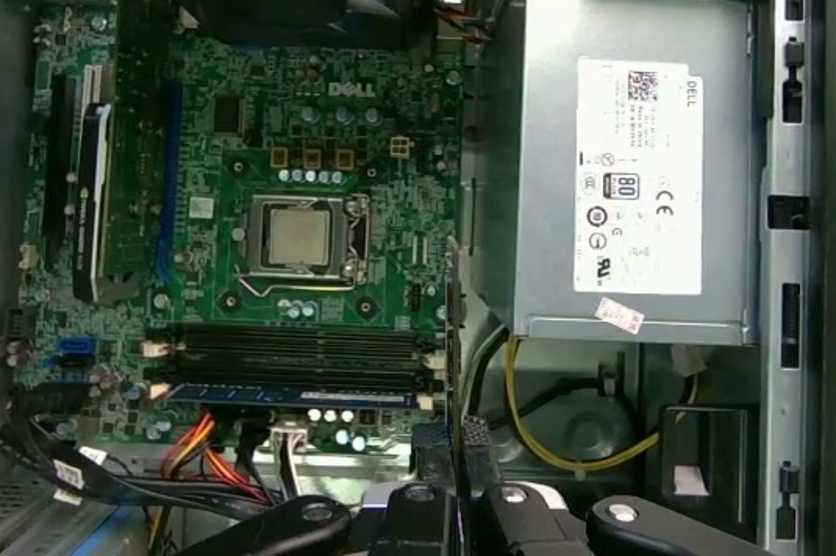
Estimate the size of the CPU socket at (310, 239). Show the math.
True size ≈ 6.7 cm
Edges: (246, 239), (367, 239)
Size in the image = 367 − 246 = 121 px
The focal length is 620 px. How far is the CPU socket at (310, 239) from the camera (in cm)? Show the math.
Depth = focal length × true size / size in the image = 620 × 6.7 / 121 = 34.3 cm
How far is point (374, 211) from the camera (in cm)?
34.6
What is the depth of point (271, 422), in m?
0.33
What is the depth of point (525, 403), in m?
0.35
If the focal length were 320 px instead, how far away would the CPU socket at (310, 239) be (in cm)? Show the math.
Depth = focal length × true size / size in the image = 320 × 6.7 / 121 = 17.7 cm
